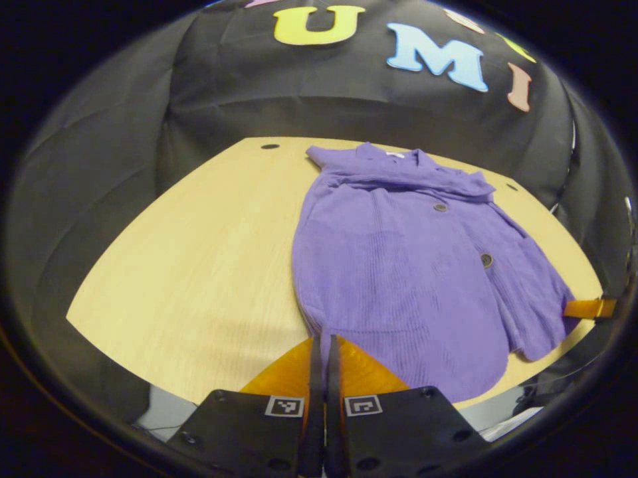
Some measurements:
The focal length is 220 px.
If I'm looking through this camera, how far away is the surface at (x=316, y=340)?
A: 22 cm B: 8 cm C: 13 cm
C: 13 cm
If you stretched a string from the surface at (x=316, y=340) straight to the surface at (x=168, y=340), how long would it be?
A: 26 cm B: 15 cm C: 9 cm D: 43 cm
B: 15 cm
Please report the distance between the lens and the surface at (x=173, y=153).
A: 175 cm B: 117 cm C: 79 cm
C: 79 cm
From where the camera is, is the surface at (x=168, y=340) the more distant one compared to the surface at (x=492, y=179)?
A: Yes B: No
B: No
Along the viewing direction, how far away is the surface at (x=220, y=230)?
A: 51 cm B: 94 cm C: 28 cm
C: 28 cm
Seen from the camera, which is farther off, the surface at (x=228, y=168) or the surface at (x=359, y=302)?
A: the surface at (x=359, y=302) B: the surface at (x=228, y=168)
B: the surface at (x=228, y=168)
